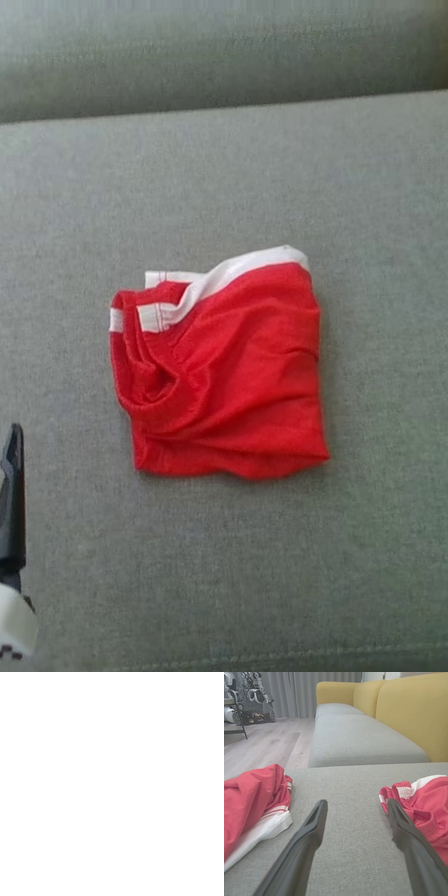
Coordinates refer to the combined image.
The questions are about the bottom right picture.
By my estimate, the point at <304, 830> is eight centimetres from the camera.
Behind the folded garment at pixel <443, 818>, at a greater camera distance, sits the point at <364, 800>, by eleven centimetres.
The range from the camera to the point at <421, 858> is six centimetres.
